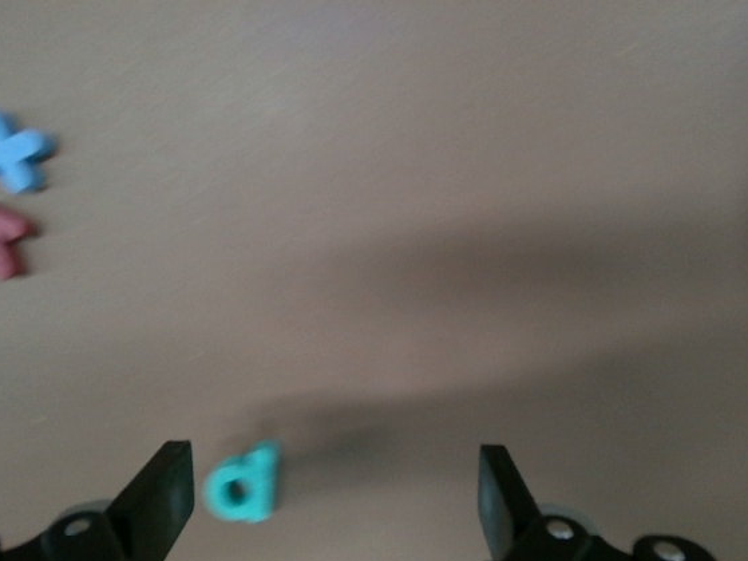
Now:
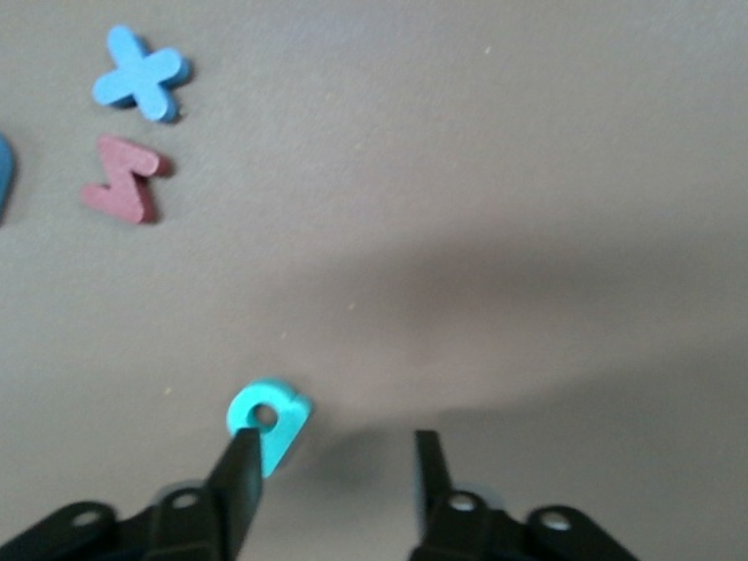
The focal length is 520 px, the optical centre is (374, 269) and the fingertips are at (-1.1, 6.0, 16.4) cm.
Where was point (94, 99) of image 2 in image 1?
out of view
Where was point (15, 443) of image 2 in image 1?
out of view
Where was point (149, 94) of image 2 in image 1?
[11, 170]
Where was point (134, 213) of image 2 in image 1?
[0, 271]
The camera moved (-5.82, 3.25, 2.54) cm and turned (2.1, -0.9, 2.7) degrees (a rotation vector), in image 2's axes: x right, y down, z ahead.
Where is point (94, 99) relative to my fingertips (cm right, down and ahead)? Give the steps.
In image 1: out of view, so can't triangulate
Estimated depth ≈ 17.1 cm
Right of the camera = (x - centre x) * depth / focal length = (94 - 374) * 17.1 / 520 = -9.2 cm
Down from the camera = (y - centre y) * depth / focal length = (99 - 269) * 17.1 / 520 = -5.6 cm
Offset = (right, down, depth) - fingertips = (-9.2, -5.6, 17.1) - (-1.1, 6.0, 16.4) = (-8.1, -11.6, 0.7) cm
If I closed now, would that point be between the fingertips? no
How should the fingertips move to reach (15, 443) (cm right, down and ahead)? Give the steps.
In image 1: out of view, so can't triangulate
Estimated depth ≈ 19.1 cm
Right of the camera ≈ -13.4 cm
Down from the camera ≈ 6.5 cm
Offset = (right, down, depth) - fingertips = (-13.4, 6.5, 19.1) - (-1.1, 6.0, 16.4) = (-12.3, 0.5, 2.7) cm
If I closed now, would that point be between the fingertips? no
